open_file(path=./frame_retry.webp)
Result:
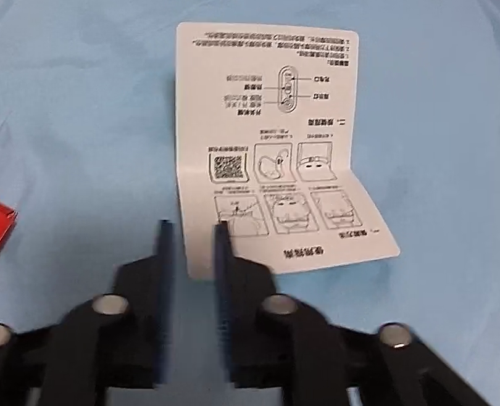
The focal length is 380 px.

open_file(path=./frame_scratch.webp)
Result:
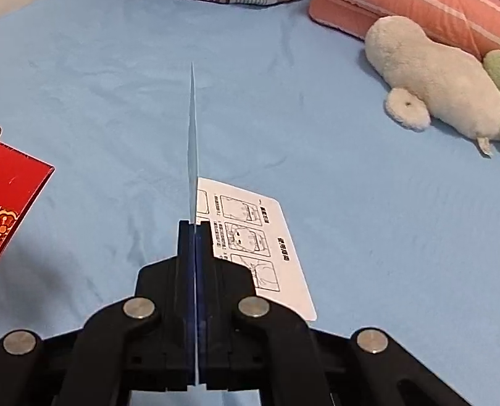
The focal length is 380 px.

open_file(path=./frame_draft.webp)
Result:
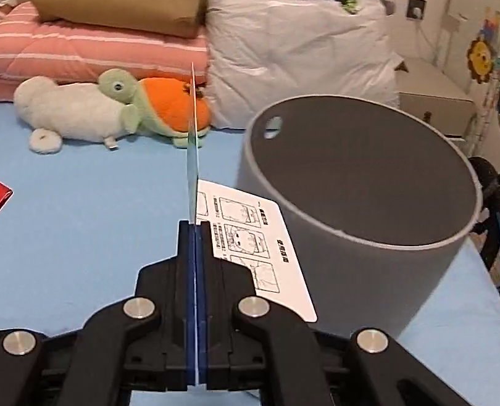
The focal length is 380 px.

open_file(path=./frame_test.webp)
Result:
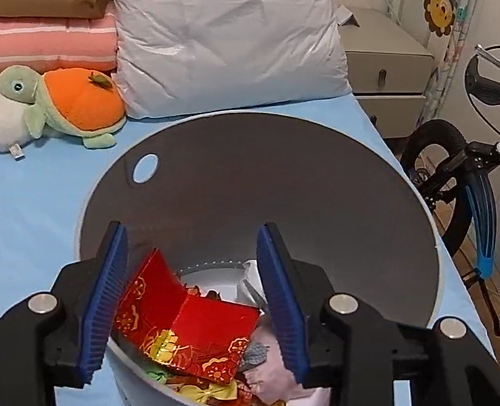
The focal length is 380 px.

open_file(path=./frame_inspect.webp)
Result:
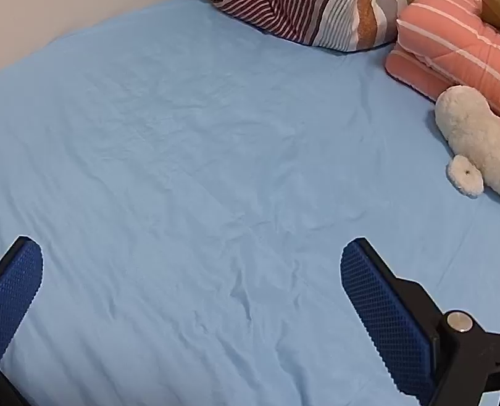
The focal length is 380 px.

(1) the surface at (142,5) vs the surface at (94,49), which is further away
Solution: surface at (142,5)
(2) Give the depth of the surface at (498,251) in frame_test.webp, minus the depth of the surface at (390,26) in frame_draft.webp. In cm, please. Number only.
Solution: -35.9
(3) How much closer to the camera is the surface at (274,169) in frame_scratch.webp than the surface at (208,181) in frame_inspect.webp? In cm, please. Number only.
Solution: 8.4
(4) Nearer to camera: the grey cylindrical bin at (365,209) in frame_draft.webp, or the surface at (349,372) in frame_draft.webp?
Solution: surface at (349,372) in frame_draft.webp
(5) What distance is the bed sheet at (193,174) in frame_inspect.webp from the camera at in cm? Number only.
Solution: 55.7
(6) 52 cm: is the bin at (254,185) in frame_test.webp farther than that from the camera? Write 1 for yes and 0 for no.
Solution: 0
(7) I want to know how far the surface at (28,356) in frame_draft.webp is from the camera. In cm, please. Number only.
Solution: 6.2
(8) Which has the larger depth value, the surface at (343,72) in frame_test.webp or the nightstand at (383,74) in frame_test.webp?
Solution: nightstand at (383,74) in frame_test.webp
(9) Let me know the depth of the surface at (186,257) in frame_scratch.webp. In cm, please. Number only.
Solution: 10.4
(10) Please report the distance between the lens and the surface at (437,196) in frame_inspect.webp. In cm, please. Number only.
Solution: 57.9
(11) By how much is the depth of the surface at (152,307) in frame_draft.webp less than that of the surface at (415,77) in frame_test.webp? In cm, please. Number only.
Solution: 110.0
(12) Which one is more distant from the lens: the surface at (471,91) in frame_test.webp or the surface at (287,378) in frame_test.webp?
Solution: surface at (471,91) in frame_test.webp
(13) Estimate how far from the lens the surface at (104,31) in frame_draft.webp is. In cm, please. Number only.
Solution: 75.8
